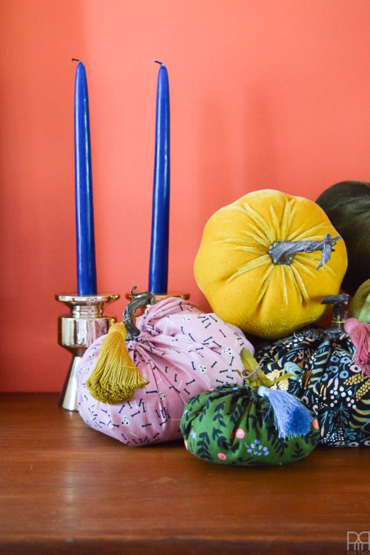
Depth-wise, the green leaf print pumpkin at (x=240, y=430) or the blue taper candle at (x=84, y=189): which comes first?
the green leaf print pumpkin
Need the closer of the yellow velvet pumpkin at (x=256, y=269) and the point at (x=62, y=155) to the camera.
the yellow velvet pumpkin at (x=256, y=269)
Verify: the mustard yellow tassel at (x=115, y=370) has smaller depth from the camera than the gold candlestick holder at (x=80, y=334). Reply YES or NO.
YES
